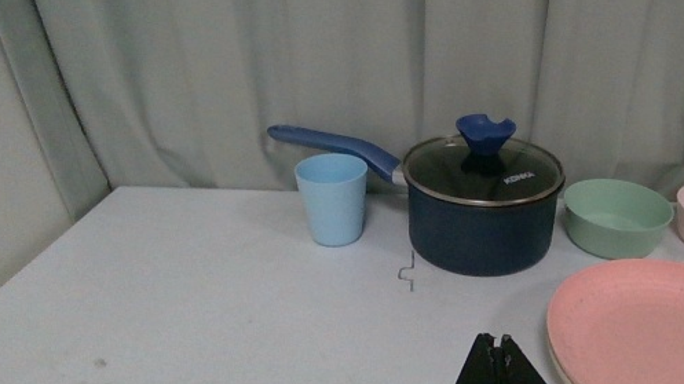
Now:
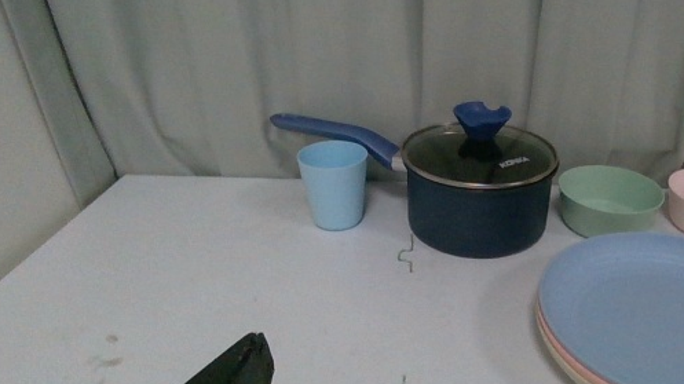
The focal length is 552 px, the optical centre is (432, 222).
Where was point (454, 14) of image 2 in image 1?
[457, 24]
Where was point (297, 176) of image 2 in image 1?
[295, 189]
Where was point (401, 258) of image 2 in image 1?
[401, 275]
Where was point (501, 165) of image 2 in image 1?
[505, 181]
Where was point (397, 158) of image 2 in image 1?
[397, 172]
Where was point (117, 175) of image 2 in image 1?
[111, 187]
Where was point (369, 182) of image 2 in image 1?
[369, 195]
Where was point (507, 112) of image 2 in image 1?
[511, 125]
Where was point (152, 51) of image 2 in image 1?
[145, 61]
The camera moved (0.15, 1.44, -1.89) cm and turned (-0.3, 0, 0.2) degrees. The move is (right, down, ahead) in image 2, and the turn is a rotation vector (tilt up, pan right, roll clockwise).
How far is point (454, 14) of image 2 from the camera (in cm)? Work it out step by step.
Match in image 1: (457, 24)
Lens distortion: small
Without the rotation = (457, 24) rotated by (0.3, 0, -0.2) degrees = (456, 21)
Shift in y = 21 - 14 = 7 px, too small to triangulate
Depth ~ 58.2 cm
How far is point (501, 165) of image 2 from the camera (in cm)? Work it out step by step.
Match in image 1: (505, 181)
Lens distortion: small
Without the rotation = (505, 181) rotated by (0.3, 0, -0.2) degrees = (505, 178)
Shift in y = 178 - 165 = 13 px
Pixels from centre = 178 - 222 = -44 px
Depth = (focal length * move down - pixels from centre * move ahead) / shift = (552 * 1.44 - (-44) * (-1.89)) / 13 = (794.88 - 83.16) / 13 = 711.72 / 13 = 54.7 cm
